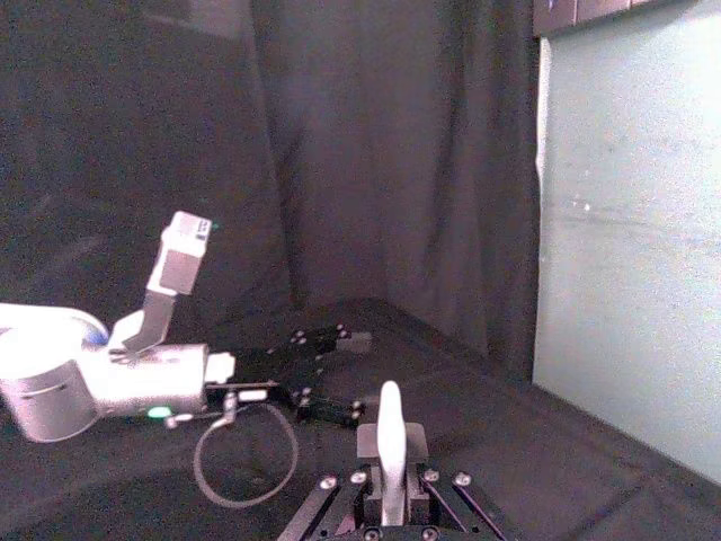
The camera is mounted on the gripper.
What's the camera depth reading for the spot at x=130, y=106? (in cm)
about 68.4cm
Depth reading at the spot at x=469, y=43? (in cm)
about 79.8cm
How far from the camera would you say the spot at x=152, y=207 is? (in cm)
about 73.8cm
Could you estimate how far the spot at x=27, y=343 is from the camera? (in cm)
about 33.8cm
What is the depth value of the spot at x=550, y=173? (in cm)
about 84.6cm
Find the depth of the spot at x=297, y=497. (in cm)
about 40.3cm
